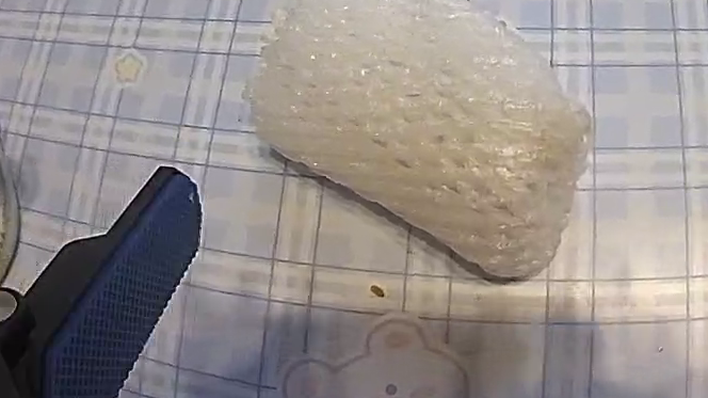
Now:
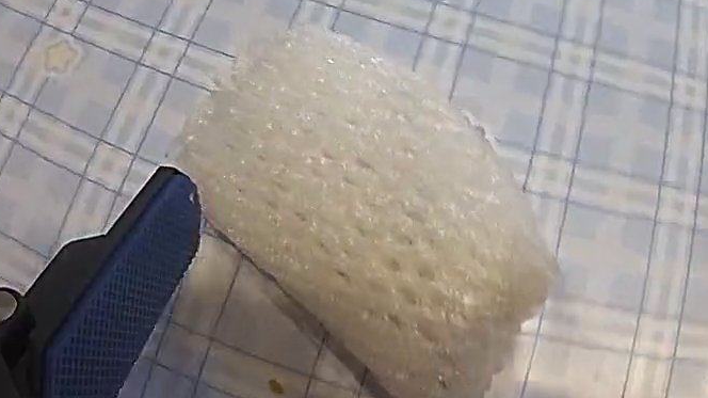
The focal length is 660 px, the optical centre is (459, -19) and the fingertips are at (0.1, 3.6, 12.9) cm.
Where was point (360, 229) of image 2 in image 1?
[405, 118]
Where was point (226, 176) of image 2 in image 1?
[288, 110]
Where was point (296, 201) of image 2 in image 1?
[349, 111]
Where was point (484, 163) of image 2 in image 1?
[499, 37]
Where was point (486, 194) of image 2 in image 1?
[503, 59]
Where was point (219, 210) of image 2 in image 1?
[288, 141]
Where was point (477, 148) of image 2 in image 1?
[492, 28]
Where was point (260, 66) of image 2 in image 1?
[295, 13]
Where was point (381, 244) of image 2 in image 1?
[426, 126]
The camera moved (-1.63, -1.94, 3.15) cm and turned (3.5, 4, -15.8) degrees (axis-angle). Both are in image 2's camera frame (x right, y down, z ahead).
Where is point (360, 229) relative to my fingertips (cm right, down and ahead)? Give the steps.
Match in image 1: (405, 118)
Lens distortion: too large to triangulate
Depth by eye ≈ 16.4 cm
Right of the camera ≈ -2.6 cm
Down from the camera ≈ 6.5 cm
Offset = (right, down, depth) − fingertips = (-2.6, 6.5, 16.4) − (0.1, 3.6, 12.9) = (-2.7, 2.9, 3.5) cm
Would closing now pinch that exact spot? no
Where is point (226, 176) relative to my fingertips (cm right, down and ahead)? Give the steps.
Match in image 1: (288, 110)
Lens distortion: too large to triangulate
Depth by eye ≈ 17.6 cm
Right of the camera ≈ -6.7 cm
Down from the camera ≈ 5.6 cm
Offset = (right, down, depth) − fingertips = (-6.7, 5.6, 17.6) − (0.1, 3.6, 12.9) = (-6.8, 2.0, 4.7) cm
Would closing now pinch that exact spot? no
